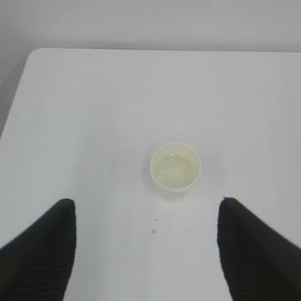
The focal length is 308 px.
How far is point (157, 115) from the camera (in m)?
0.589
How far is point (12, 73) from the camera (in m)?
0.803
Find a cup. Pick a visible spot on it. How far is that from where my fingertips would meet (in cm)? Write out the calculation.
Where the fingertips would meet: pixel (146, 221), depth ≈ 12.0 cm
Cup: pixel (175, 171), depth ≈ 51.1 cm
Ahead = object depth - fingertip depth = 51.1 - 12.0 = 39.1 cm
Right of the fingertips ≈ 5.5 cm
Down from the fingertips ≈ 2.0 cm
Straight-line distance = √(ahead² + right² + down²) = √(39.1² + 5.5² + 2.0²) = 39.5 cm
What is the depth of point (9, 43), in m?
0.706
